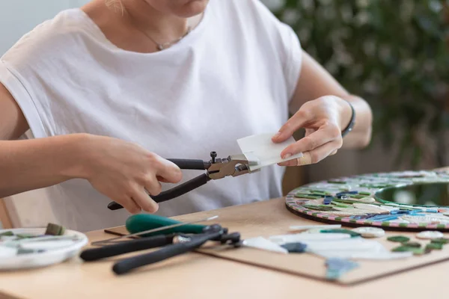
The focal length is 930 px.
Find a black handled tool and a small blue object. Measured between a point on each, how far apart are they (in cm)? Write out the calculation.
Black handled tool: at (156, 242), depth ≈ 102.9 cm
Small blue object: at (338, 267), depth ≈ 95.6 cm
Offset across the image ≈ 19.2 cm
Depth offset = 102.9 − 95.6 = 7.3 cm
Straight-line distance = √(offset across the image² + depth offset²) = √(19.2² + 7.3²) = 20.5 cm
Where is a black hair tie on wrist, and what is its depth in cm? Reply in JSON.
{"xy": [351, 122], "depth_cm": 145.4}
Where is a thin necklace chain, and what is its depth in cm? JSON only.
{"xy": [167, 43], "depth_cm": 147.7}
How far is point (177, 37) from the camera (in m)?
1.507
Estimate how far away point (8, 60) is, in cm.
132.6
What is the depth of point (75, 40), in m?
1.387
